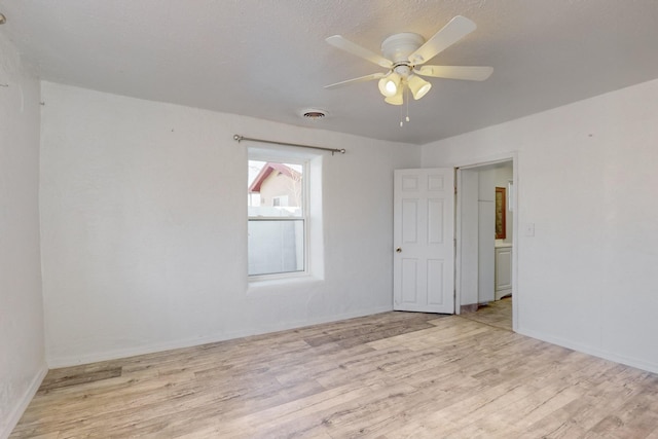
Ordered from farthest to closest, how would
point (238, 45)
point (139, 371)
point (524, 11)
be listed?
point (139, 371) → point (238, 45) → point (524, 11)

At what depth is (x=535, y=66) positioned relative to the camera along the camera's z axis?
231cm

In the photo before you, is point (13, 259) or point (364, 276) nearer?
point (13, 259)

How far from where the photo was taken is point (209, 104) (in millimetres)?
3084

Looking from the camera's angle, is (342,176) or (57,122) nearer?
(57,122)

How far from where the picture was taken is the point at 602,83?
2639 mm

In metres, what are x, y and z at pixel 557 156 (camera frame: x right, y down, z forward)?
(2.28, -0.62, 3.21)

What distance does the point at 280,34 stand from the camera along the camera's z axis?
6.28 ft

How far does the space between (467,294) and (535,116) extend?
2363 millimetres

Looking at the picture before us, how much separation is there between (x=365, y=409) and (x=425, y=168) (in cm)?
335

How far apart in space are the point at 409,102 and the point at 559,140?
1564 mm

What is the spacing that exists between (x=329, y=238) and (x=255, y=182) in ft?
3.66

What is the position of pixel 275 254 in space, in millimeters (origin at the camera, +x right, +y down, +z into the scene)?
(-662, 429, 3951)

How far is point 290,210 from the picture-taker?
4.08 m

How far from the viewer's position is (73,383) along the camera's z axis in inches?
95.7

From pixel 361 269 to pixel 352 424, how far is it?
7.75 feet

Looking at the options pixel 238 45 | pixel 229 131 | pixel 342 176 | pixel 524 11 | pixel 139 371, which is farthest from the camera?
pixel 342 176

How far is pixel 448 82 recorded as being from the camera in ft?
8.46

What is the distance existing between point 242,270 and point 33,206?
177 cm

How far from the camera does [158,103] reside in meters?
3.03

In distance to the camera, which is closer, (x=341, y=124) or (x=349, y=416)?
(x=349, y=416)

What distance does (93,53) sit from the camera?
7.09 feet

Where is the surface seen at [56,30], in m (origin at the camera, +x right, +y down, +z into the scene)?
(-1.61, -1.11, 1.90)
